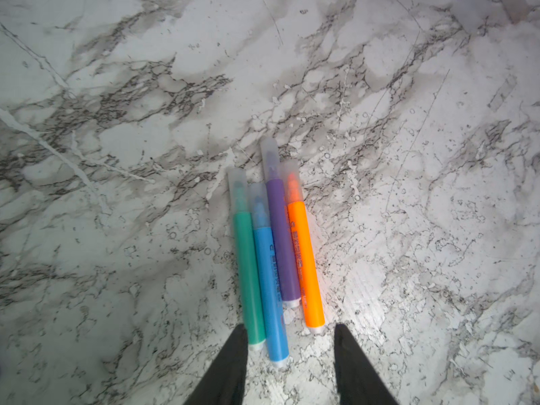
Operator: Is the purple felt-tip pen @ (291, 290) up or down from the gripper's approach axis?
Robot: Shift down.
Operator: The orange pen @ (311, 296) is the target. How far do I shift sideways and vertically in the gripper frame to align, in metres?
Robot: Move 0.018 metres right and 0.052 metres down.
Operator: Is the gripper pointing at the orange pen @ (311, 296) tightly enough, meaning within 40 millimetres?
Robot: No
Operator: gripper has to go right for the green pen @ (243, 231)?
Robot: No
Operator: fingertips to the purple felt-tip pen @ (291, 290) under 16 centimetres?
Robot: Yes
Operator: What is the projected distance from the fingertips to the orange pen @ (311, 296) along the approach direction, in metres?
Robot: Still 0.067 metres.
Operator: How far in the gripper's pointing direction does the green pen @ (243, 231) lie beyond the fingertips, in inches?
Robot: The green pen @ (243, 231): 3.6 inches.
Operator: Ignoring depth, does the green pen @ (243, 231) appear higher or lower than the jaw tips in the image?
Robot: The green pen @ (243, 231) is higher in the image.
